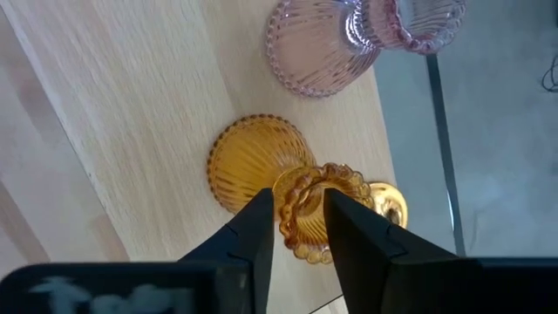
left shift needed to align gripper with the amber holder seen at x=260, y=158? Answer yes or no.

Yes.

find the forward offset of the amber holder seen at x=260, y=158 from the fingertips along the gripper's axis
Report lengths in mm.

56 millimetres.

